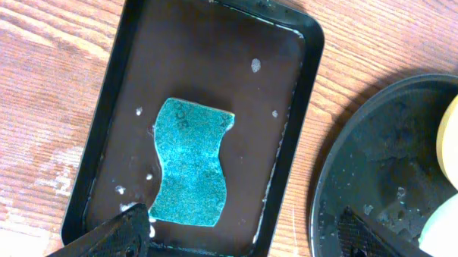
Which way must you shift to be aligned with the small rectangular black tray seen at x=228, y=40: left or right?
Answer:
left
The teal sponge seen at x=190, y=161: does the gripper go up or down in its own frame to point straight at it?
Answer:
down
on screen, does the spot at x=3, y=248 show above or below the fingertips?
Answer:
below
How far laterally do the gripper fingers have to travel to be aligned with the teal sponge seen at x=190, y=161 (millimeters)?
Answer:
54 to the left
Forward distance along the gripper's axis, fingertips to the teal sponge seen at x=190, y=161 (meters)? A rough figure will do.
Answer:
0.14
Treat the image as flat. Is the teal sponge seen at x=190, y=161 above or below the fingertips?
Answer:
above
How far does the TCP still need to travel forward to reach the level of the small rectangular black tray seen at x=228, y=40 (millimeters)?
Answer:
207
